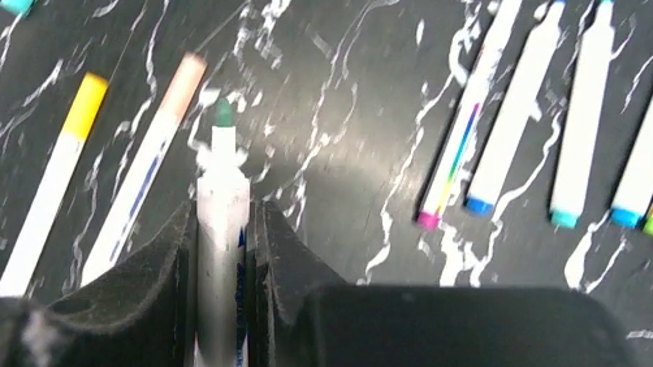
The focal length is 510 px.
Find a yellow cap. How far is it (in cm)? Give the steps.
Pixel: (94, 87)
Opposite edges: (73, 135), (97, 77)
Apparent size = √((97 − 73)² + (135 − 77)²) = 63 px
Physical size ≈ 3.0 cm
Distance from the camera = focal length × physical size ÷ apparent size = 510 × 3.0 ÷ 63 = 24.3 cm
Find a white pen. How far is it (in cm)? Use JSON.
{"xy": [496, 39], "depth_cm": 24.0}
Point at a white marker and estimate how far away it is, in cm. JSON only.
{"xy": [597, 39], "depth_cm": 23.8}
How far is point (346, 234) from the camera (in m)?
0.248
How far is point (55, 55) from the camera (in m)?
0.258
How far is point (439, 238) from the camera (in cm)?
24.6
